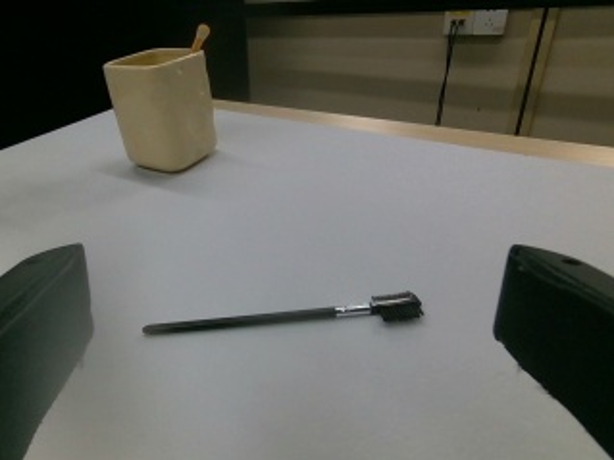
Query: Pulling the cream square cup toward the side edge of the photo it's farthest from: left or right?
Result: right
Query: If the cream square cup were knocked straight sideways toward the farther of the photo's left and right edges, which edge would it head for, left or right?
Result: right
